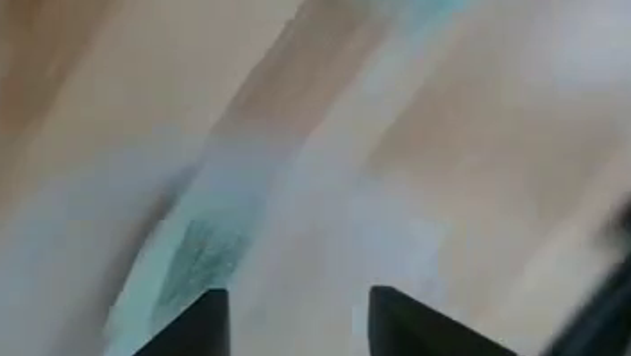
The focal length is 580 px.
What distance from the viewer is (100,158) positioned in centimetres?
14.5

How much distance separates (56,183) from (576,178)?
200mm

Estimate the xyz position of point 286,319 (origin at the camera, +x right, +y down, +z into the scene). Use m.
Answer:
(-0.010, 0.048, 0.193)

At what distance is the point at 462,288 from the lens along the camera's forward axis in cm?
23.3

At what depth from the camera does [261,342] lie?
191 millimetres

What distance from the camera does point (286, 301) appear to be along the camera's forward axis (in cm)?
19.1

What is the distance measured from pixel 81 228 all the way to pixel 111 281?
0.74 inches

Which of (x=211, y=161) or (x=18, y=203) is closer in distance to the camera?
(x=18, y=203)

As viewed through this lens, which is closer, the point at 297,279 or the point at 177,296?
the point at 177,296

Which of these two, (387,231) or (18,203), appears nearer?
(18,203)

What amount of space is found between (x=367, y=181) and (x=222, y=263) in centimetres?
5.4

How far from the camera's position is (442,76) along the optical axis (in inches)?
7.67

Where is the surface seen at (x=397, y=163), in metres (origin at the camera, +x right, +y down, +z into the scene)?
(0.026, -0.004, 0.197)

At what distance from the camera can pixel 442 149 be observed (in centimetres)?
20.5

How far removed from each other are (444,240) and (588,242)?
0.08 meters

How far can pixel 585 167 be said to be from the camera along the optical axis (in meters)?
0.25

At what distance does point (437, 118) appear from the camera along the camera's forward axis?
19.9 centimetres
